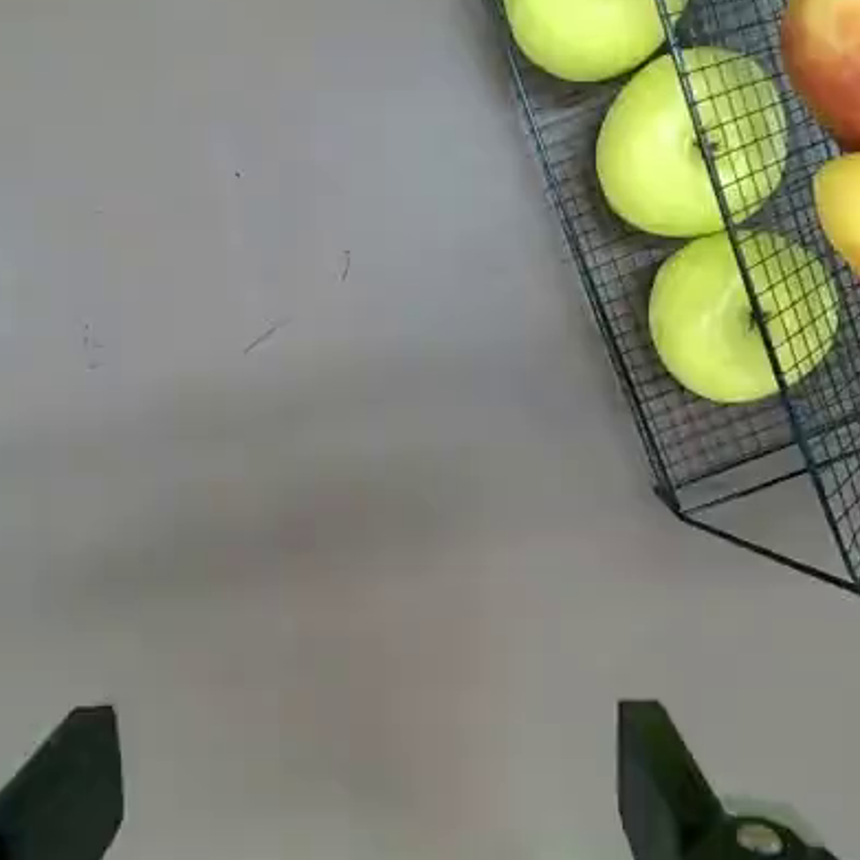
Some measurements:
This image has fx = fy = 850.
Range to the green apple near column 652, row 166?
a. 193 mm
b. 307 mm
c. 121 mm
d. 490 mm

d

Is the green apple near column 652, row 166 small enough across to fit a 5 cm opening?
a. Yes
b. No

b

